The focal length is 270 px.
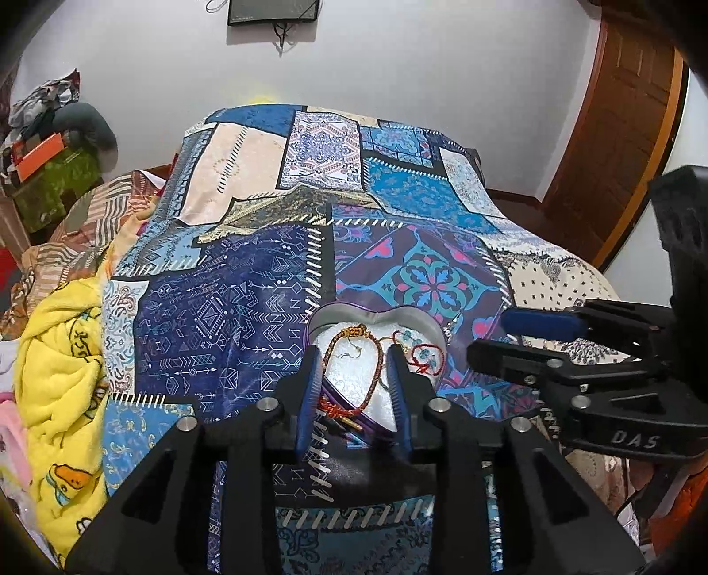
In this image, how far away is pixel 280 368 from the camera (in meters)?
0.183

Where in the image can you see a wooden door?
(620, 133)

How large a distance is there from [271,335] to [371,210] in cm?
20.6

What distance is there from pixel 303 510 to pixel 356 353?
114 mm

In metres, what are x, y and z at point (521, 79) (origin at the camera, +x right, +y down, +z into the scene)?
(1.047, -1.290, 1.087)

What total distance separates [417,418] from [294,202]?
34.8cm

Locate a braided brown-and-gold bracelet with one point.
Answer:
(376, 349)

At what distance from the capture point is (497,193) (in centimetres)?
179.0

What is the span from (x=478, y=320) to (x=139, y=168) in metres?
1.704

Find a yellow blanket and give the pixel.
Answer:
(62, 363)

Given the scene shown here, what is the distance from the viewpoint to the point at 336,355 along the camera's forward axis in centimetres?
17.6

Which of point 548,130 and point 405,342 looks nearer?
point 405,342

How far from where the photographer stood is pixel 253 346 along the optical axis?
189 mm

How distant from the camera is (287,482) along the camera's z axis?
13.5 centimetres

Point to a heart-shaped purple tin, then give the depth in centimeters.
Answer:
[425, 330], 19.7 centimeters

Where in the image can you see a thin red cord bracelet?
(427,356)

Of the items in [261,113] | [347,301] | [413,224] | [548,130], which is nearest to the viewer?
[347,301]

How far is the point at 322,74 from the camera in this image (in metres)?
1.017

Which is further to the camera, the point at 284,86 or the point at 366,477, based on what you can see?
the point at 284,86

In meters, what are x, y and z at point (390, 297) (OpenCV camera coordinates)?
(0.032, 0.011, 0.242)

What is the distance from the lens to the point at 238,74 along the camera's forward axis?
2.979 feet

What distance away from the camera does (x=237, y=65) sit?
0.866m

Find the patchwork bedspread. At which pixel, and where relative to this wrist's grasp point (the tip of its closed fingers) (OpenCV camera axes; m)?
(248, 310), offset (-0.084, -0.014, 0.071)
